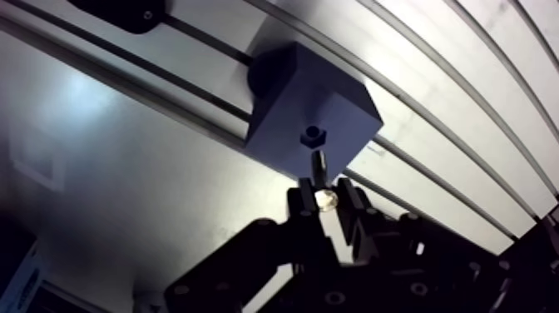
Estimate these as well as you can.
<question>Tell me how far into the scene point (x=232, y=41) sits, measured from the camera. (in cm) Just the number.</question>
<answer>25.7</answer>
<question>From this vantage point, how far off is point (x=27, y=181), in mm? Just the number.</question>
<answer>363</answer>
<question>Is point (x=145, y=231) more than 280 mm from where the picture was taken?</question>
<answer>Yes.</answer>
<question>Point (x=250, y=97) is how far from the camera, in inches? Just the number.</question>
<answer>11.3</answer>
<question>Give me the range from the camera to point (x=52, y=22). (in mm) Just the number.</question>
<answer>247</answer>
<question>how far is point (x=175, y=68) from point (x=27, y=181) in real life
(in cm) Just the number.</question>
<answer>29.9</answer>
